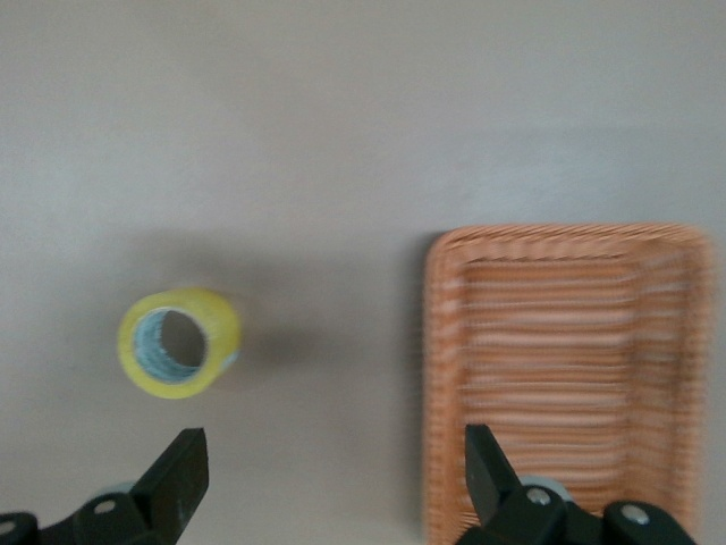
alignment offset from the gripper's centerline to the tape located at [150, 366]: 8 inches left, 3 inches down
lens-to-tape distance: 18 inches
